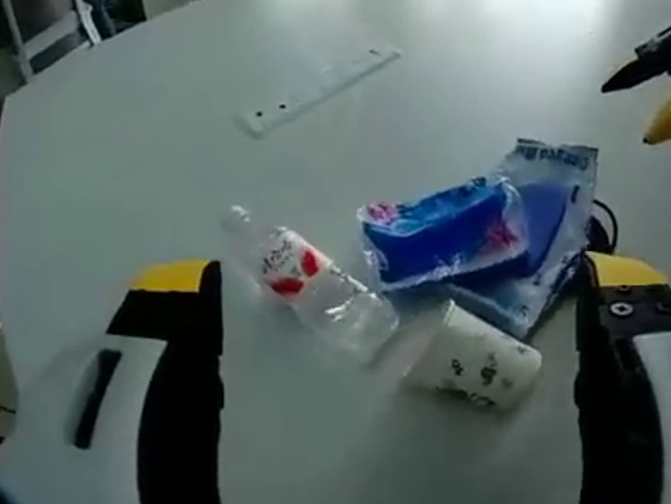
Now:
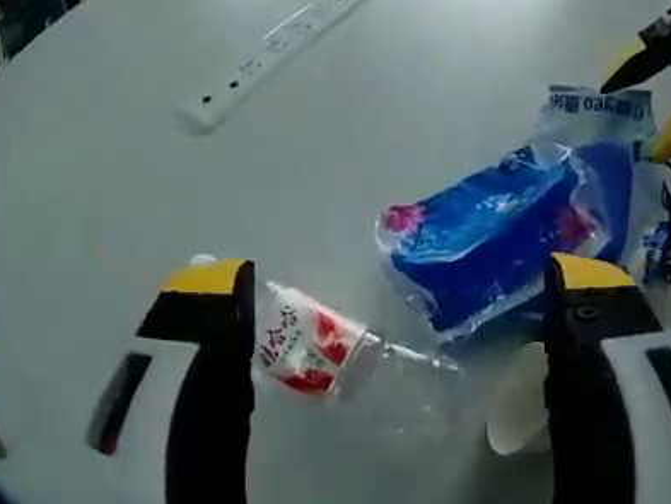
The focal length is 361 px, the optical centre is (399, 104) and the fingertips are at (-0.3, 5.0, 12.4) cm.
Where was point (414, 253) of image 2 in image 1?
[379, 225]
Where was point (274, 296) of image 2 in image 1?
[280, 233]
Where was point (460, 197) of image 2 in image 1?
[428, 204]
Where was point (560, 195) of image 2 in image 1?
[493, 209]
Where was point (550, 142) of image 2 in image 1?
[505, 178]
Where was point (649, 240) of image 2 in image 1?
[567, 259]
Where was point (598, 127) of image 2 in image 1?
[547, 171]
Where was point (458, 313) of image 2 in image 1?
[401, 273]
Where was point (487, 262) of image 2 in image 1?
[429, 243]
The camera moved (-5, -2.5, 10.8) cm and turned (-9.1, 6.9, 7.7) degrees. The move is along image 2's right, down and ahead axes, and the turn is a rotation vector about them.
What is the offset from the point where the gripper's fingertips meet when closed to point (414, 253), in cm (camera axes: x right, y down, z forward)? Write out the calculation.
Match in image 1: (379, 225)
Lens distortion: small
With the camera's turn undone = (379, 225) rotated by (9.1, -6.9, -7.7) degrees = (349, 169)
Disparity in y = 169 - 253 = -84 px
Pixels from centre = 169 - 104 = 65 px
Depth = (focal length × move down - pixels from centre × move ahead) / disparity = (361 × (-2.5) - 65 × 10.8) / (-84) = (-902.5 - 702) / (-84) = -1604.5 / (-84) = 19.1 cm
Right of the camera ≈ 0.8 cm
Down from the camera ≈ 8.3 cm
Offset = (right, down, depth) - fingertips = (0.8, 8.3, 19.1) - (-0.3, 5.0, 12.4) = (1.1, 3.3, 6.7) cm
Between the fingers? no
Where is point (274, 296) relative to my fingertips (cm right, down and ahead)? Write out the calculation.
Match in image 1: (280, 233)
Lens distortion: too large to triangulate
Depth by eye ≈ 16.1 cm
Right of the camera ≈ -6.6 cm
Down from the camera ≈ 10.0 cm
Offset = (right, down, depth) - fingertips = (-6.6, 10.0, 16.1) - (-0.3, 5.0, 12.4) = (-6.3, 5.0, 3.7) cm
Between the fingers? no
